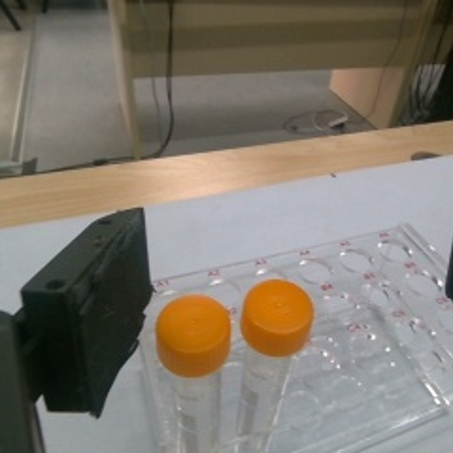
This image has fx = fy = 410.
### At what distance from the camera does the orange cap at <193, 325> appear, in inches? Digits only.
4.4

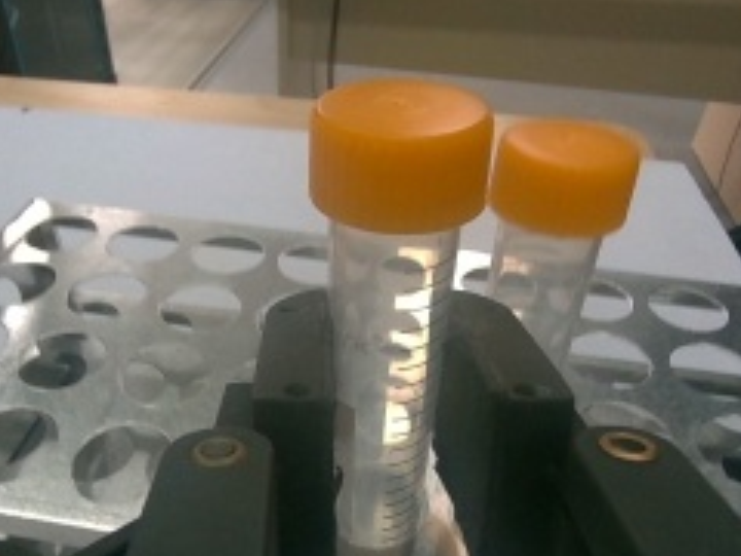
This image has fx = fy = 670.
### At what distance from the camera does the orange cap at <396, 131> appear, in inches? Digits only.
2.6

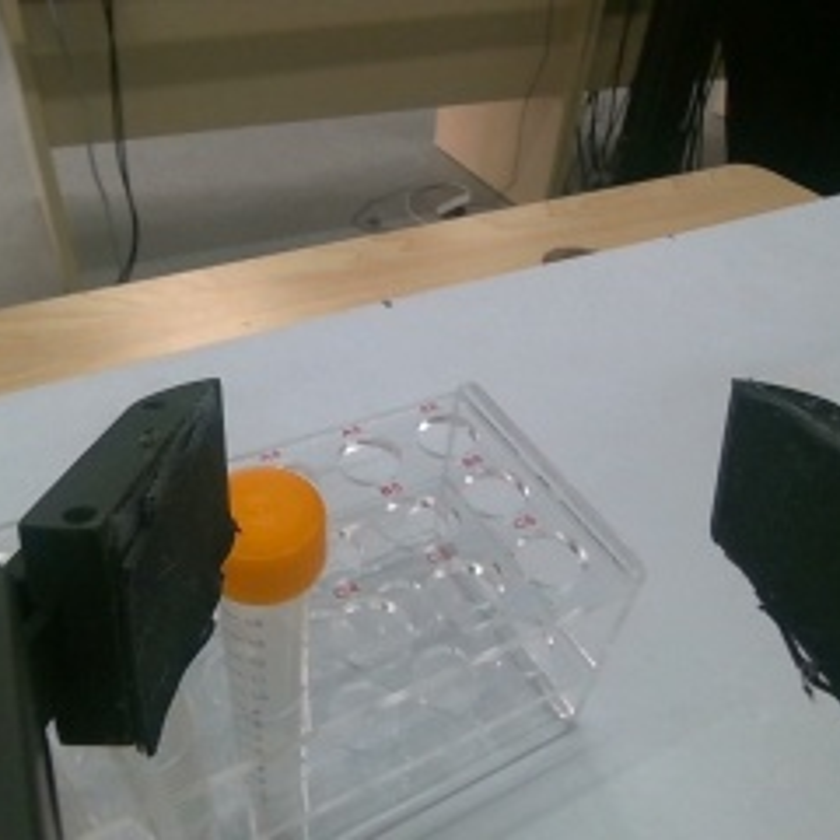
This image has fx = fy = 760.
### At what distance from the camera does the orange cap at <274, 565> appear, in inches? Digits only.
4.6

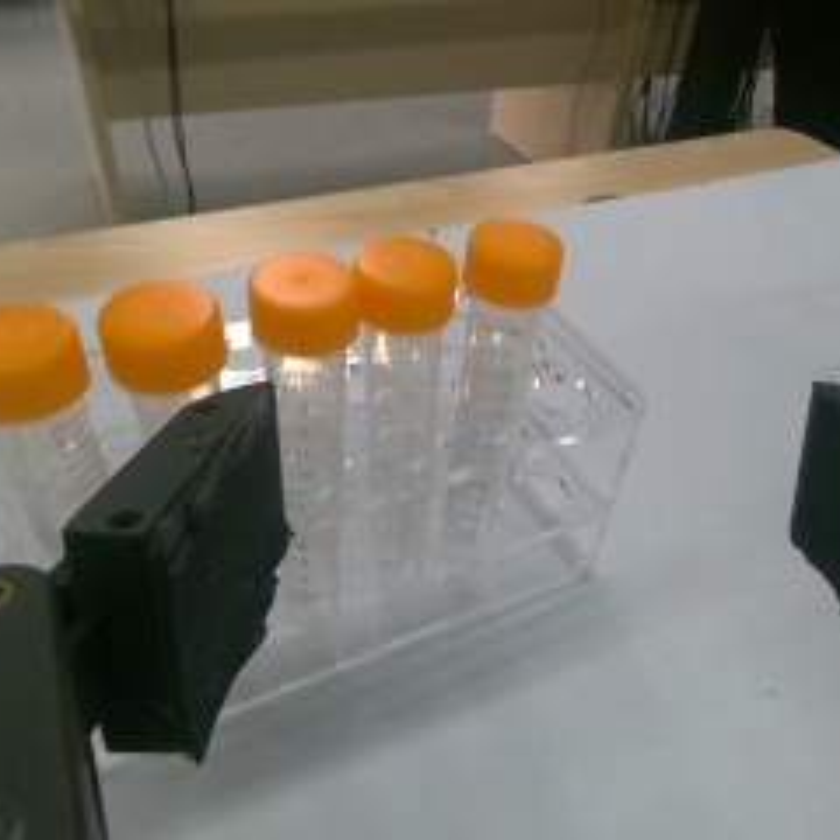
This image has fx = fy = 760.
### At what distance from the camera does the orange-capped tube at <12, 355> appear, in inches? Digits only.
4.8

